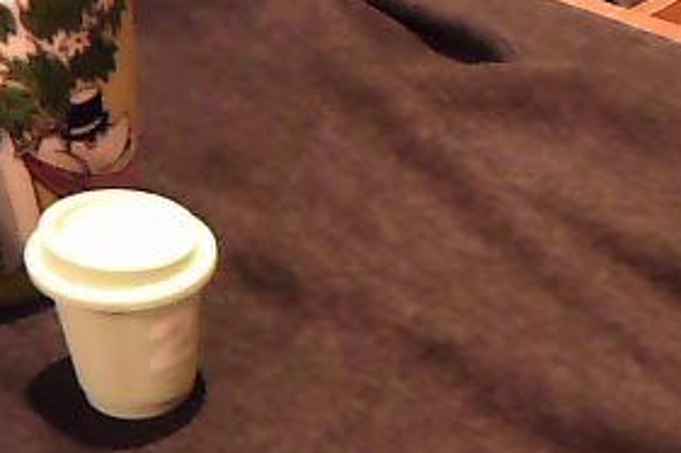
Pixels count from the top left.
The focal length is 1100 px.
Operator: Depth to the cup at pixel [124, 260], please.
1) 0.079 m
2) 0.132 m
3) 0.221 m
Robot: 3
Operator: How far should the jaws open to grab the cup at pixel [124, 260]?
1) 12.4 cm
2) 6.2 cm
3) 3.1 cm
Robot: 3
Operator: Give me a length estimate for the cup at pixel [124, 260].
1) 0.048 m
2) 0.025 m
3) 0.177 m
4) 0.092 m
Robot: 1
